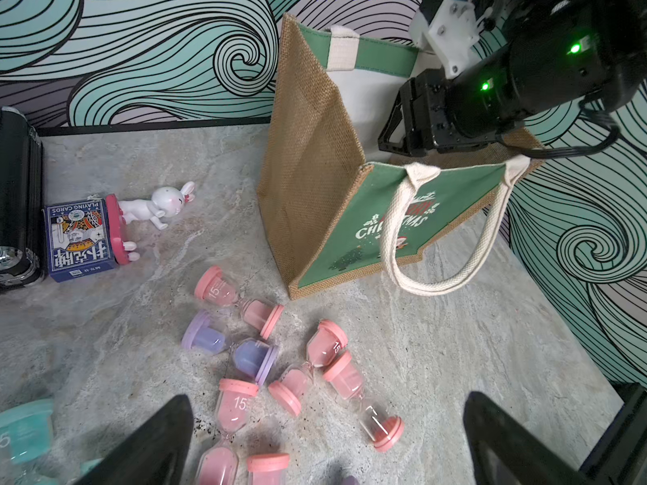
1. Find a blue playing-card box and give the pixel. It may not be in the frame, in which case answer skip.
(79, 235)
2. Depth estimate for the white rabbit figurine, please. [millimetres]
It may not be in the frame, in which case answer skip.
360
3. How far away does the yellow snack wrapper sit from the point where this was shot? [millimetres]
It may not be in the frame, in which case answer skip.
skip
